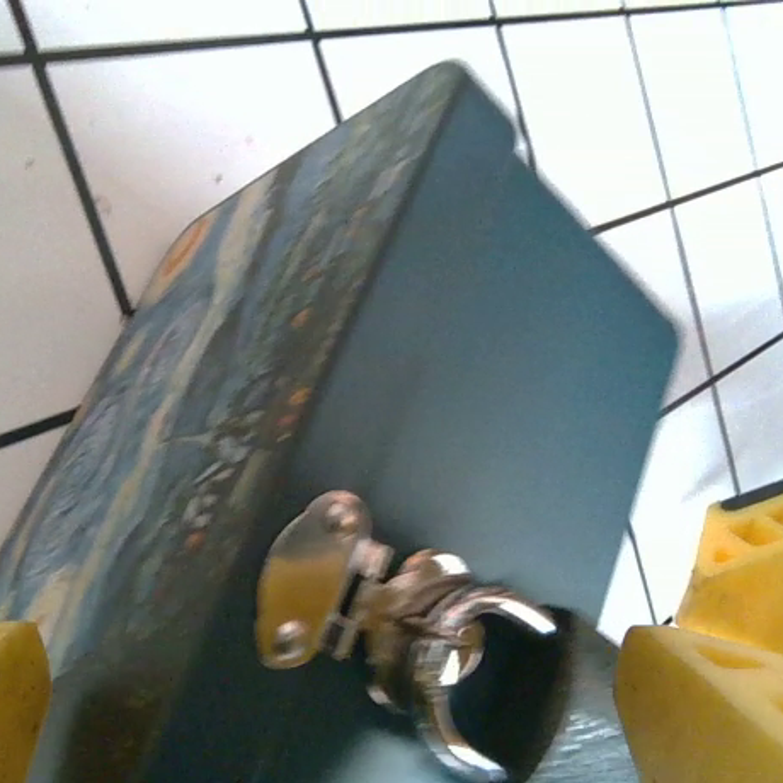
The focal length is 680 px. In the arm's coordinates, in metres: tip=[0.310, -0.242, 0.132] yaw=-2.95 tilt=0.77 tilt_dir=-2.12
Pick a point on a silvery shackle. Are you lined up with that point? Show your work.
Silvery shackle: at (421, 620)
Where the gripper would land if it went straight down: (332, 657)
Gap right in the picture ≈ 0.009 m
Gap up in the picture ≈ 0.005 m
Picture right, in the arm's axes = (cos(yaw), sin(yaw)) = (cos(-2.95), sin(-2.95)) = (-0.982, -0.190)
Picture up, in the arm's axes = (-sin(yaw), cos(yaw)) = (0.190, -0.982)
Move = gap right * picture right + gap up * picture up = 0.009 * (-0.982, -0.190) + 0.005 * (0.190, -0.982) = (-0.008, -0.007) m
Goal = tip + move = (0.310, -0.242) + (-0.008, -0.007) = (0.302, -0.249) m
Length of the move = sqrt((-0.008)^2 + (-0.007)^2) = 0.011 m
Lined up (within 0.02 m)? 0.011 < 0.02, so yes
